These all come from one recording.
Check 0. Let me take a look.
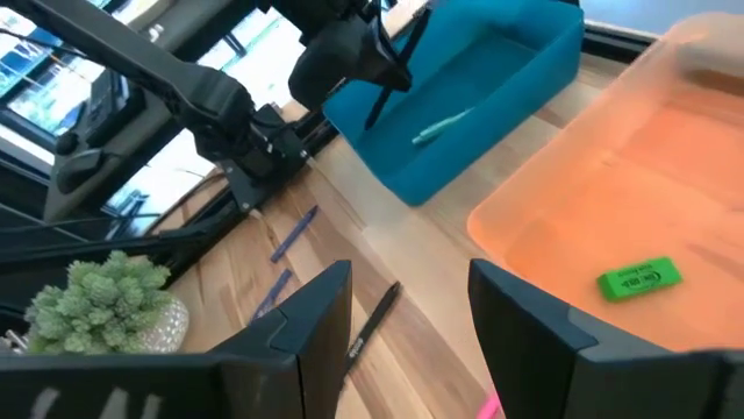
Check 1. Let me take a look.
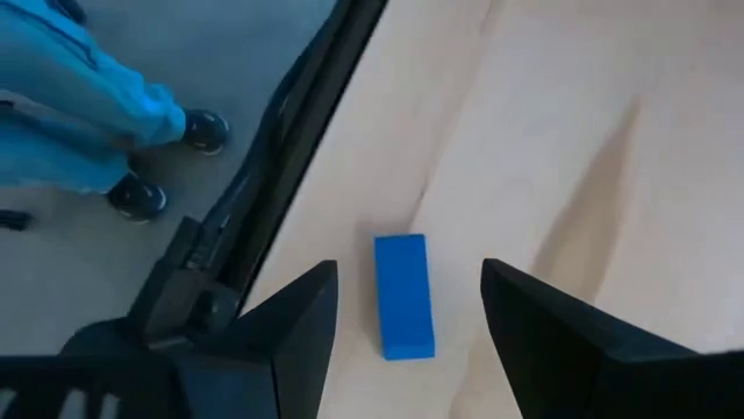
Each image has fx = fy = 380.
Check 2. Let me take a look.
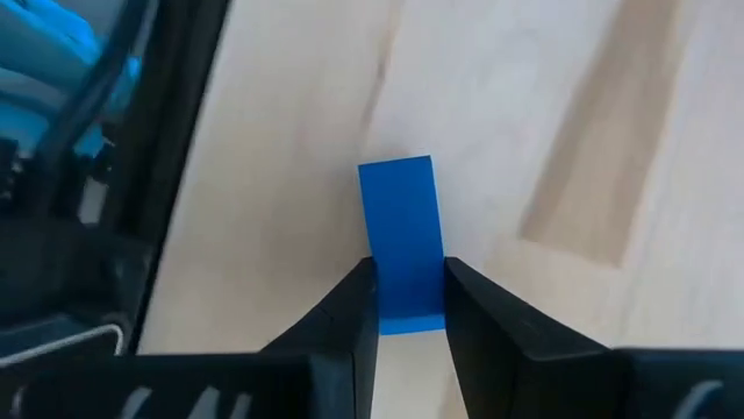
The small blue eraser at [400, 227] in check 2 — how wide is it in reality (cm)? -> Around 1.9 cm, I'd say.
